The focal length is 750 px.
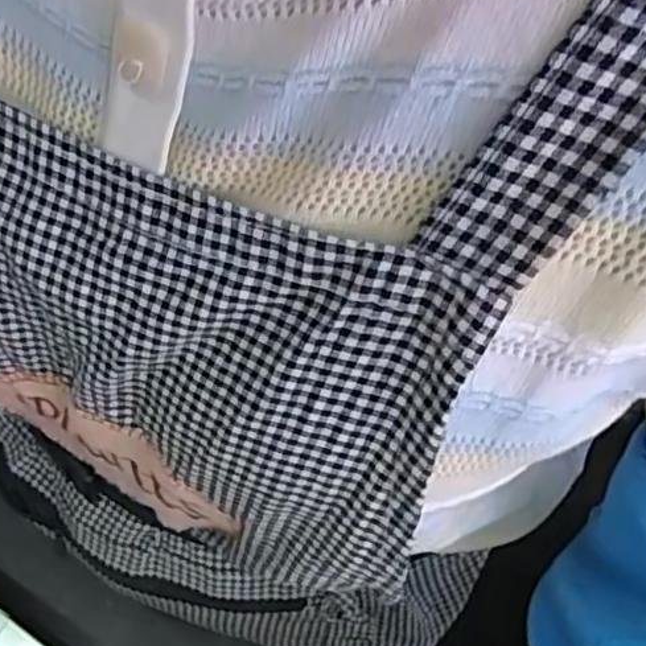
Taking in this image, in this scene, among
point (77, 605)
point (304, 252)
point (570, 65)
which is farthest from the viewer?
point (77, 605)

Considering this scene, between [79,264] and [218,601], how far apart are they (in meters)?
0.236

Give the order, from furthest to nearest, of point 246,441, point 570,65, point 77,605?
point 77,605, point 246,441, point 570,65

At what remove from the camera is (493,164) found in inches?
6.60

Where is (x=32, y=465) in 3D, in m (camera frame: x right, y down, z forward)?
(-0.159, 0.078, 0.382)

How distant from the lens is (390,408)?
0.200 meters

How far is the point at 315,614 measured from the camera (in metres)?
0.383

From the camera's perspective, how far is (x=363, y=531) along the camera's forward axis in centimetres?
22.1

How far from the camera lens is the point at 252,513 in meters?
0.240

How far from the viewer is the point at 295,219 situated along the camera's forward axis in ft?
0.605

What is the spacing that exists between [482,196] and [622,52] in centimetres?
3.2

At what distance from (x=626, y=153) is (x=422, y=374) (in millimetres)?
61

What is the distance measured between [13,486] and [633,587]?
30.0 centimetres

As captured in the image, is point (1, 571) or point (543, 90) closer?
point (543, 90)

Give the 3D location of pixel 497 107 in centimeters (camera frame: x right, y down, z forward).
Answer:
(3.1, -4.0, 16.4)

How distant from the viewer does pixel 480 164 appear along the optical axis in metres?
0.168

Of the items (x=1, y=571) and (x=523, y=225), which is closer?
(x=523, y=225)

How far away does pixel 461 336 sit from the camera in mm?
179

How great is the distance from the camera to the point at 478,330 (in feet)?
0.583

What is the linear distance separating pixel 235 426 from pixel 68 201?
0.078 meters

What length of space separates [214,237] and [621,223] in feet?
0.286

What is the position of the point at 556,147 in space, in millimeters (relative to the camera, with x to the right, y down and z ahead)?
(42, -32, 165)

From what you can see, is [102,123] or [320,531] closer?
[102,123]
